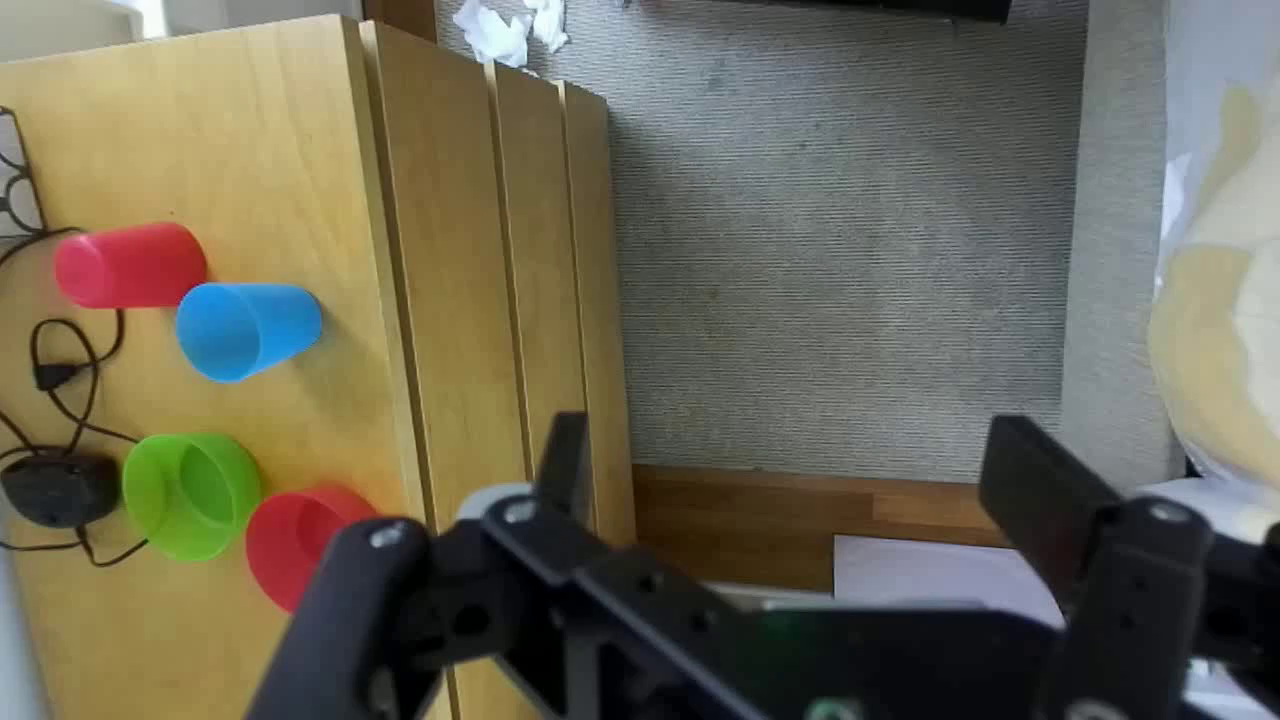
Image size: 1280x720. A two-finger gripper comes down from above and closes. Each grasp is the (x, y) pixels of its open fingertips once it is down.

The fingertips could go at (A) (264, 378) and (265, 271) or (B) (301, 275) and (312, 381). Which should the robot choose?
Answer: A

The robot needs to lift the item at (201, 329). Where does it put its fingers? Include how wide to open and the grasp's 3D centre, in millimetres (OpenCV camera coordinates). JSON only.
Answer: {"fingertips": [[241, 270], [274, 378]], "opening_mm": 90, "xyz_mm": [-311, -31, 591]}

